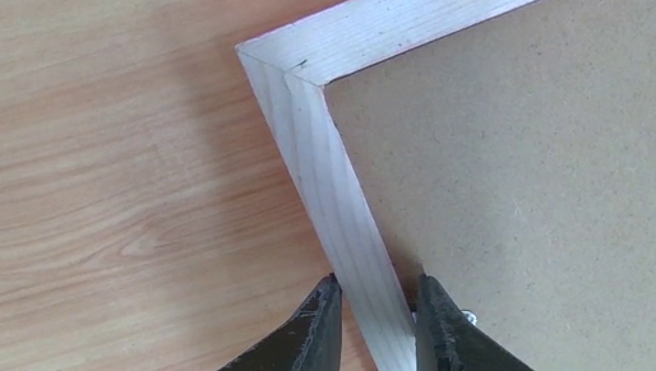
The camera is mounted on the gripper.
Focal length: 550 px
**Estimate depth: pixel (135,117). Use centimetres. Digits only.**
14.1

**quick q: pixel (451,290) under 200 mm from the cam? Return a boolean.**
True

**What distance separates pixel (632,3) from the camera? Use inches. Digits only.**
5.3

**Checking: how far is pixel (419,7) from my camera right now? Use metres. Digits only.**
0.132

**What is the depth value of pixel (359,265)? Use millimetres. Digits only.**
152

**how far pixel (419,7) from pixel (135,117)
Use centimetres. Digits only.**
7.4

